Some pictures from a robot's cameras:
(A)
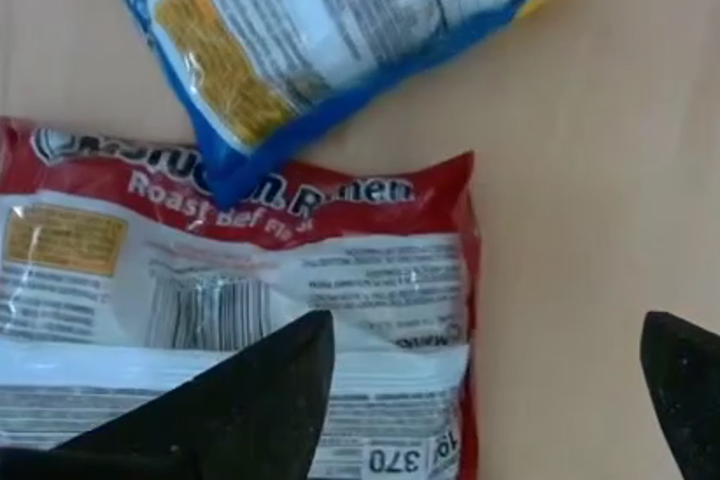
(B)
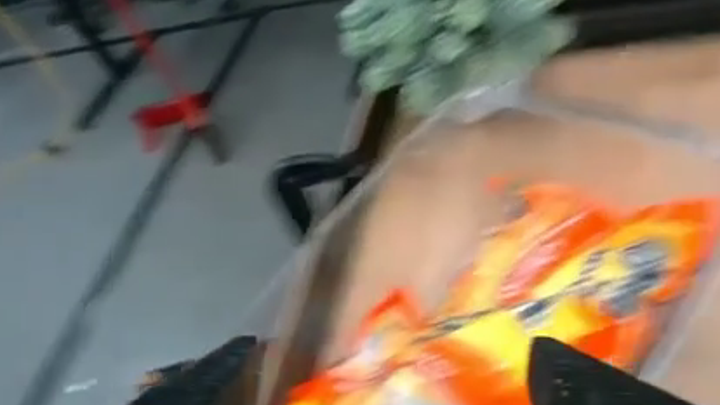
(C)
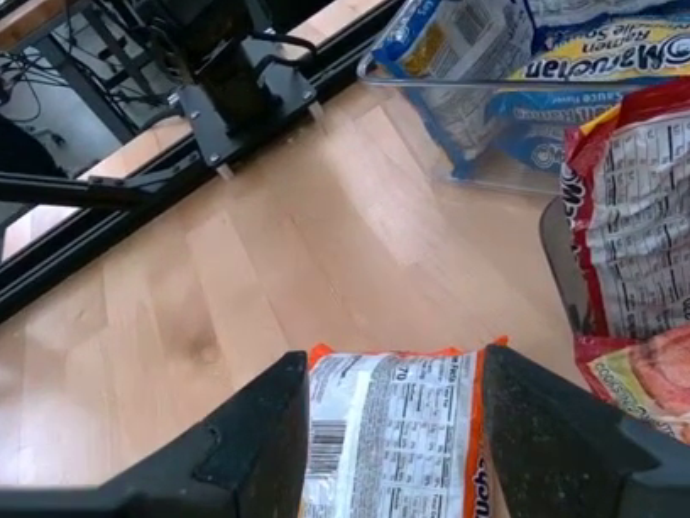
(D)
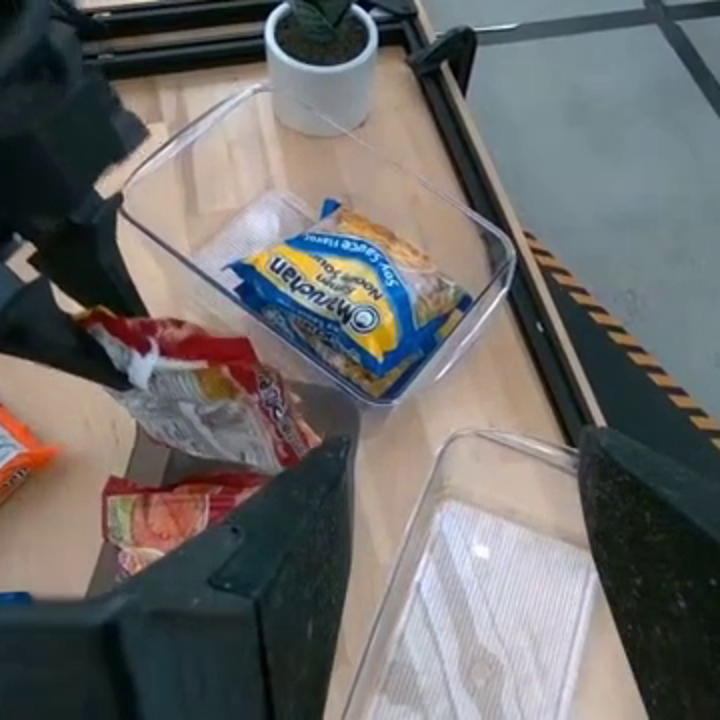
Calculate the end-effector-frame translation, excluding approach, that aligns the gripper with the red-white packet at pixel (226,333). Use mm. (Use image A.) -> 65 to the left; 20 down
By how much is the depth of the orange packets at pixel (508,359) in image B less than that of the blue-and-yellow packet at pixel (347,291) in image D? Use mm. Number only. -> 237
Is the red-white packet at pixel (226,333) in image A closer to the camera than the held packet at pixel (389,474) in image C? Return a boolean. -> True
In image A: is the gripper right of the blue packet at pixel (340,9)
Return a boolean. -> True
